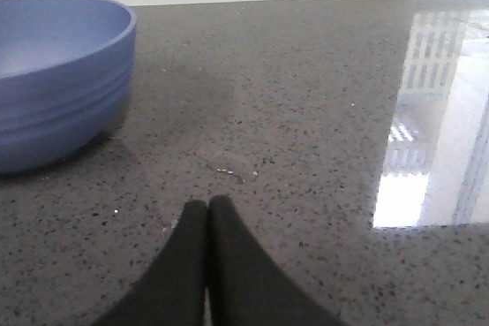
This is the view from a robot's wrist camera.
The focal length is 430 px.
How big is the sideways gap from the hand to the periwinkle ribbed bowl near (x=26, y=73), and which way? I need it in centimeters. 7.5 cm to the left
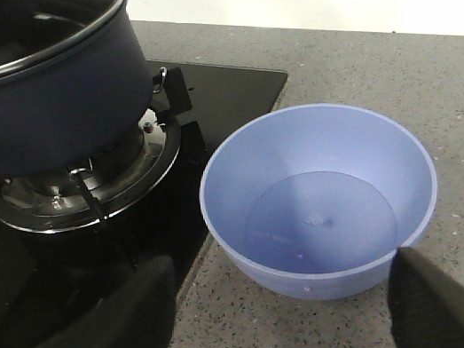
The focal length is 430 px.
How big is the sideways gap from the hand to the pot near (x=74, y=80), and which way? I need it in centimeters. 13.4 cm to the left
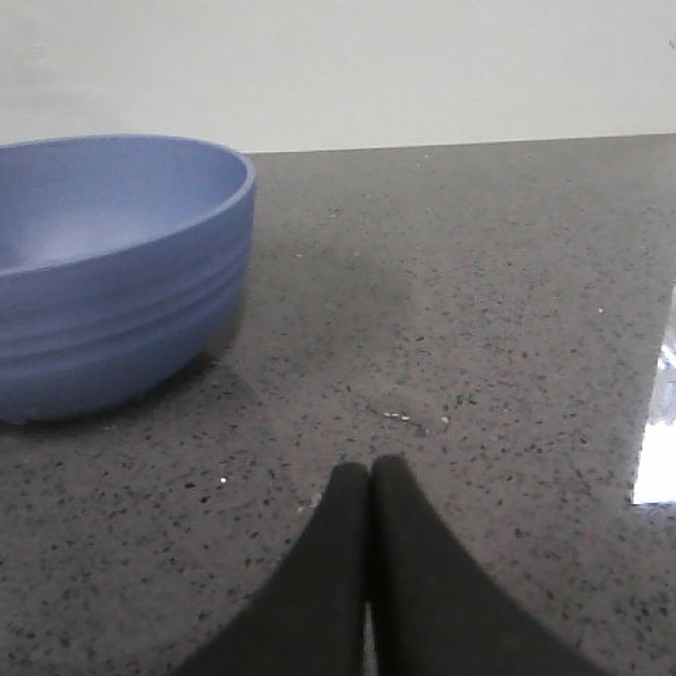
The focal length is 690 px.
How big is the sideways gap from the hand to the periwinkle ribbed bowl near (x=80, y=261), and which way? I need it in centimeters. 7.5 cm to the left
